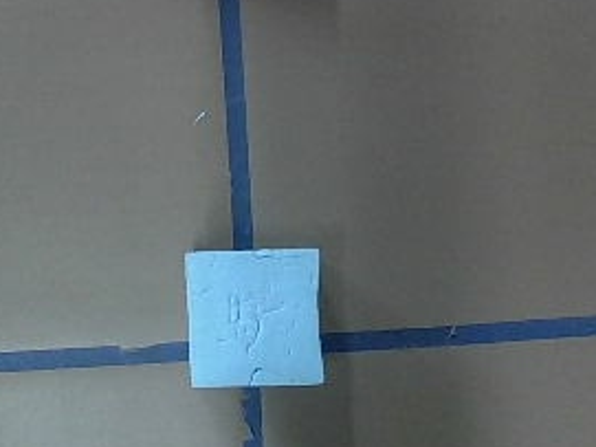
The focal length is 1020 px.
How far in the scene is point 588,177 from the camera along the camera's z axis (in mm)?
516

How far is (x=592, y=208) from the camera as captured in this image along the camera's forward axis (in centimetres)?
51.6

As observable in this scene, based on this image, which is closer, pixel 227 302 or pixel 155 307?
pixel 227 302

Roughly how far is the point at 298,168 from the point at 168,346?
10.8 cm

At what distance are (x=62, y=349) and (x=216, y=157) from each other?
121mm

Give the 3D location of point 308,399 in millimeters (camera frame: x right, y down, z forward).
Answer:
(6, 87, 502)

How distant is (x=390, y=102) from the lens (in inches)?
20.04

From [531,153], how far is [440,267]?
0.229 ft

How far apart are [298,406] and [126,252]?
11.4 centimetres

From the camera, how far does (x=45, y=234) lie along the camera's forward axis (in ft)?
1.620

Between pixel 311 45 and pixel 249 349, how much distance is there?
0.157m

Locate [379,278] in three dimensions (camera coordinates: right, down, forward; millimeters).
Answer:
(40, 27, 506)

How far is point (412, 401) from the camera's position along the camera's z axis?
0.506m

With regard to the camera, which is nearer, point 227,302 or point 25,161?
point 227,302

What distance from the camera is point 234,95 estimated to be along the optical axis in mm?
503

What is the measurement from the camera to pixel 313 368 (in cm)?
44.1

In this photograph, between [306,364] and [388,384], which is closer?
[306,364]

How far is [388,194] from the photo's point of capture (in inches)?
19.99

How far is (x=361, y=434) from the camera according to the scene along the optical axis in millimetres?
503

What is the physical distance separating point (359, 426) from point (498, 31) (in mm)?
201

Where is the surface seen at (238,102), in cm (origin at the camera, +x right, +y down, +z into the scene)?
(-2.9, -5.8, 50.3)
